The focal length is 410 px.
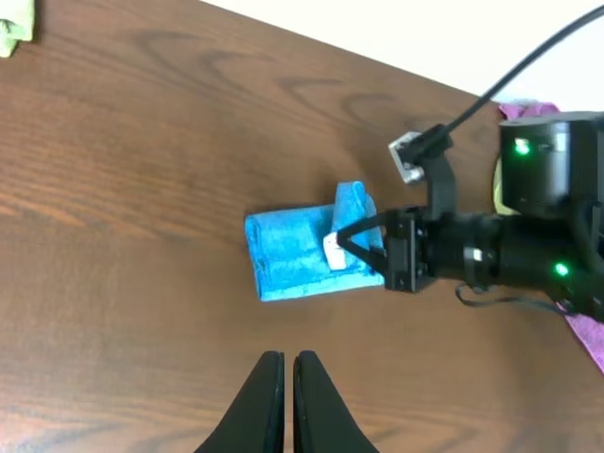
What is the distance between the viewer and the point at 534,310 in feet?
2.019

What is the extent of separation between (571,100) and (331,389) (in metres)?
0.873

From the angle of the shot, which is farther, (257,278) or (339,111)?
(339,111)

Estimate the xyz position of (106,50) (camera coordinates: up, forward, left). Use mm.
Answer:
(210, 476, 234)

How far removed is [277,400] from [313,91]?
1.831ft

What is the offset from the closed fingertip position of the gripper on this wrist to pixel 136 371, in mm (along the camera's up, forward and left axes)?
(-105, 287, 153)

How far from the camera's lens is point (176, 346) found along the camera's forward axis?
0.403 m

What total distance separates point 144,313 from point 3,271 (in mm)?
132

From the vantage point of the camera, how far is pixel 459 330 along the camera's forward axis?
0.549 meters

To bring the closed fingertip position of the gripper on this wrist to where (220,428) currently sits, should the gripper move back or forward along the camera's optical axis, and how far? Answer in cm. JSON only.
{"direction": "back", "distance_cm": 3.5}

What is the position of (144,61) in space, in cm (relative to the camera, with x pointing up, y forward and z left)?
(20.3, 49.2, 19.4)

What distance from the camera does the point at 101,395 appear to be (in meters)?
0.365

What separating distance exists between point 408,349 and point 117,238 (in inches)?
14.27

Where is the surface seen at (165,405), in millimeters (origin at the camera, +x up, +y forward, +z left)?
(-171, 383, 130)

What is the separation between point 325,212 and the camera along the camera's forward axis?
48.2cm

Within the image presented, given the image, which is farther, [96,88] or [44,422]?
[96,88]

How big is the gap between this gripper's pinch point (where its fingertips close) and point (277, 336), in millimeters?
364

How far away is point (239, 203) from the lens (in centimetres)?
48.2

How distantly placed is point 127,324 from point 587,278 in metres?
0.376

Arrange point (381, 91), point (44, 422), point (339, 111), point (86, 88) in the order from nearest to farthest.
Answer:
point (44, 422)
point (86, 88)
point (339, 111)
point (381, 91)

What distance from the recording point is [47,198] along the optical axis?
1.308 ft

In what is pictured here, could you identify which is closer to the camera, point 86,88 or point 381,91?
point 86,88

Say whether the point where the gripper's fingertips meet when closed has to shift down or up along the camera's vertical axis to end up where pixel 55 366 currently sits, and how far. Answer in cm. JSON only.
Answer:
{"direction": "down", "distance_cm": 9.3}

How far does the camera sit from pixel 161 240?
43.1cm

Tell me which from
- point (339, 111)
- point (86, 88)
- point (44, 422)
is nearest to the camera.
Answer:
point (44, 422)

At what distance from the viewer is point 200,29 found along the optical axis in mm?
542

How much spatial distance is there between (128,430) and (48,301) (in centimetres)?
14.1
